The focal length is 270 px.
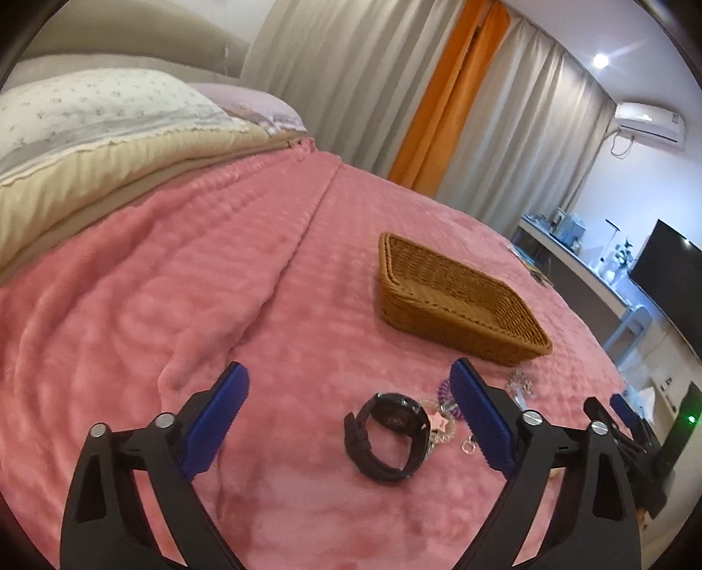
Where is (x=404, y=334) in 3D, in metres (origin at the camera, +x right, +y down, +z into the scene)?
(0.065, 0.053, 0.318)

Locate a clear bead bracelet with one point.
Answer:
(439,423)

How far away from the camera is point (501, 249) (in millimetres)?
1088

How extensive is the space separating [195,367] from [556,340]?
68.3 centimetres

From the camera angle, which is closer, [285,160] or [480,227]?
[285,160]

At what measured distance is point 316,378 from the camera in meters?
0.221

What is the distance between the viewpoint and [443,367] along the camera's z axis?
29.4 cm

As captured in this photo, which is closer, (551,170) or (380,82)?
(380,82)

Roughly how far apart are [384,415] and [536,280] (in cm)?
105.3

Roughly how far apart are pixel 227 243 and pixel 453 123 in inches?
81.32

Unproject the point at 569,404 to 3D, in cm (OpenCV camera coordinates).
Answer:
(36.7, 19.0, 31.0)

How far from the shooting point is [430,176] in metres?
1.930

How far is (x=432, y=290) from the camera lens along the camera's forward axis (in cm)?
43.4

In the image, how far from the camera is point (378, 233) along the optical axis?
1.906ft

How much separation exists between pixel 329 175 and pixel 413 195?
610 millimetres

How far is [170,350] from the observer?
16.9 cm

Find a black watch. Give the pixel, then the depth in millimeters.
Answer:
[388, 436], 196 millimeters

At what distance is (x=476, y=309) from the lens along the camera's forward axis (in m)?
0.435

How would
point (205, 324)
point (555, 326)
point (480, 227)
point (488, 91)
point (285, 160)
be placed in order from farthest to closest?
point (488, 91) → point (480, 227) → point (285, 160) → point (555, 326) → point (205, 324)
